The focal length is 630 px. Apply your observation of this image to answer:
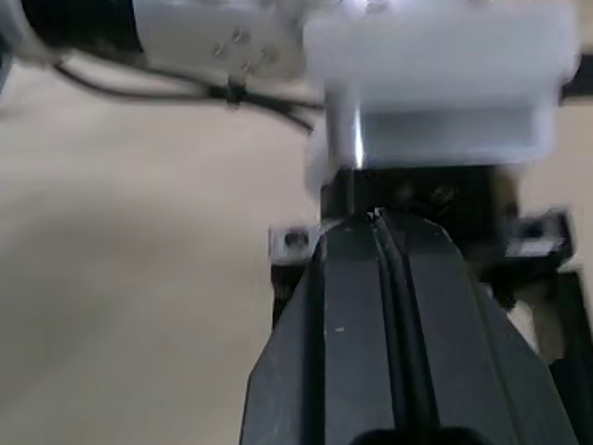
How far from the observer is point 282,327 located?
0.240 feet

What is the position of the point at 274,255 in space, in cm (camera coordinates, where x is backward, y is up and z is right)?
(-13.5, -0.7, -0.4)

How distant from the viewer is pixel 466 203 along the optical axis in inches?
4.97

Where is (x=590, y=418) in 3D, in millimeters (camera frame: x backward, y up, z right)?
(-139, -44, 66)

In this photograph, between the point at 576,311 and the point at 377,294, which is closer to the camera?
the point at 377,294

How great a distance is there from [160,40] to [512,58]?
13.0cm

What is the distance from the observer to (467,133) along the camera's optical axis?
115mm

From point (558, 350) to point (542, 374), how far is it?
0.083m

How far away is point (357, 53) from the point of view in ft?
0.393

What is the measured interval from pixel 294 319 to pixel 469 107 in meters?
0.062

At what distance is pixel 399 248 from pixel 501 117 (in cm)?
4.8

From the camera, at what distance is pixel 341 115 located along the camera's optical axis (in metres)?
0.120

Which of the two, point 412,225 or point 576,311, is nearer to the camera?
point 412,225

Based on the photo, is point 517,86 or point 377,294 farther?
point 517,86

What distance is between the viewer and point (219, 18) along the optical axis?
191 millimetres

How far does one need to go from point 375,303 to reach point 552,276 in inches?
3.55

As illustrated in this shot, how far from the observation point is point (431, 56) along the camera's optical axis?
118mm

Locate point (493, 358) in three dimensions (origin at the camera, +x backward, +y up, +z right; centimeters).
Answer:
(-6.6, -1.4, 2.1)

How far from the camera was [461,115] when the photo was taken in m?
0.115

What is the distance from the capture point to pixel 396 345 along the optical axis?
2.67 inches

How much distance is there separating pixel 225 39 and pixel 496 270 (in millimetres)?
113
